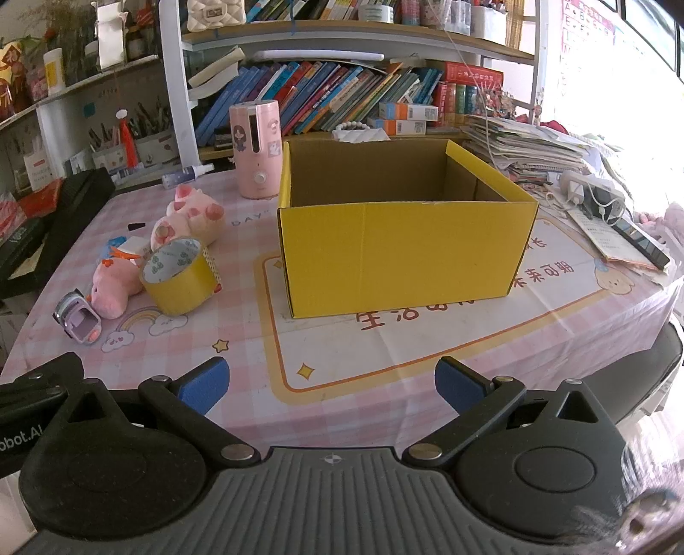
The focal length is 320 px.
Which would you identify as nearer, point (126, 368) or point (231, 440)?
point (231, 440)

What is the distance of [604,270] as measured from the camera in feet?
1.206

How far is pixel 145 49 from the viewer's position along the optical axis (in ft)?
1.707

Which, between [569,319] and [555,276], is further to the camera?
[555,276]

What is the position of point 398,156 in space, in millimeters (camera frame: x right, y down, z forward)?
(97, -185, 427)

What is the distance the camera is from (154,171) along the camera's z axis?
0.719 meters

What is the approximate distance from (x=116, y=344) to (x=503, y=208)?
1.344 ft

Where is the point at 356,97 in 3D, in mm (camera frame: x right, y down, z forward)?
(66, -476, 712)

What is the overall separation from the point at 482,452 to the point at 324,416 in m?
0.200

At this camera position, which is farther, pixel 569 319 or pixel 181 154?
pixel 181 154

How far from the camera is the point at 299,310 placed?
0.307m

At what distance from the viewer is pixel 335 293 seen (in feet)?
0.975

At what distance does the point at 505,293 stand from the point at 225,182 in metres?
0.550

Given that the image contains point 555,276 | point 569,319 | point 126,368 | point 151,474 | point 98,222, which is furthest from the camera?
point 98,222

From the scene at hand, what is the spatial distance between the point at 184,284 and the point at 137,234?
0.262 metres

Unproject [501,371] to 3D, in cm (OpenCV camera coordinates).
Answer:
(16.3, 8.4, 26.7)

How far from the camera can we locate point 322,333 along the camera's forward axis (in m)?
0.301

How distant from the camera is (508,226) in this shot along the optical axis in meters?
0.266

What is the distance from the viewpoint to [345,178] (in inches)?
17.47

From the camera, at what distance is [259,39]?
57.4cm

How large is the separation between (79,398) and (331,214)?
21.2 centimetres

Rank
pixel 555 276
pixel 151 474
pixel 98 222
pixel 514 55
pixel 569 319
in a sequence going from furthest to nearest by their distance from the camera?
1. pixel 514 55
2. pixel 98 222
3. pixel 555 276
4. pixel 569 319
5. pixel 151 474

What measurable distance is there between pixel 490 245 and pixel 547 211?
1.217ft
